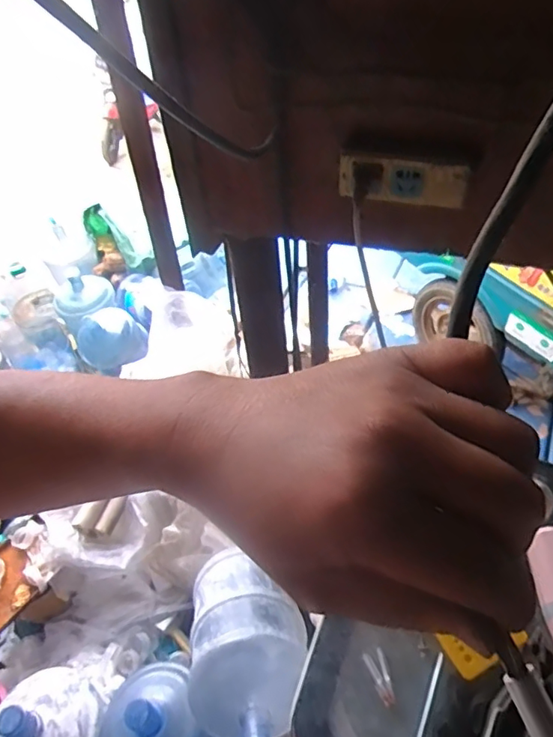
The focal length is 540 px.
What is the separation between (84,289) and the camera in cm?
240.1

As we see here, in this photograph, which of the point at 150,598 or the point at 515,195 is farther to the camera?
the point at 150,598

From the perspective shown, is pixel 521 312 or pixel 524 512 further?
pixel 521 312

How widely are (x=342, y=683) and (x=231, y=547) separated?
65.1cm

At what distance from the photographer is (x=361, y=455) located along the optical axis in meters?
0.151

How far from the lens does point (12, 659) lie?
5.107 feet

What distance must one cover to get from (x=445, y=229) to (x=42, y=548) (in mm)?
1437

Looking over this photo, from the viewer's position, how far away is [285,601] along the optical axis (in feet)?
3.783

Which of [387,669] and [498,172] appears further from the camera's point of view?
[387,669]

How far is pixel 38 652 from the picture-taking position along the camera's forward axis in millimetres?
1534

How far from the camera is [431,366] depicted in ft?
0.579

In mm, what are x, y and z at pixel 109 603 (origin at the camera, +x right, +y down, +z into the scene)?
(-488, 688, 1567)

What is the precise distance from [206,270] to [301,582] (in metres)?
2.322

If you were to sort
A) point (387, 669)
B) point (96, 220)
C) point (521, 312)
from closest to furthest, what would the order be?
point (387, 669)
point (521, 312)
point (96, 220)

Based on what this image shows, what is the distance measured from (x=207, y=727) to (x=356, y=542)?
1.153 meters

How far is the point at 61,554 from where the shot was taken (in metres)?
1.496

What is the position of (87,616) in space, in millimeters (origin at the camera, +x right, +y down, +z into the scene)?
(-547, 718, 1546)

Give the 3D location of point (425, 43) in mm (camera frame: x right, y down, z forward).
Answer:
(131, -286, 470)

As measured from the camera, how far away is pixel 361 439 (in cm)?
15.4

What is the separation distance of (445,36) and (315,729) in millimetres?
764

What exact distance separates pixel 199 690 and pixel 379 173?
0.996 metres

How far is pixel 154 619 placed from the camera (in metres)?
1.548

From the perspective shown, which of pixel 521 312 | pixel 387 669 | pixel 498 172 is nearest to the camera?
pixel 498 172
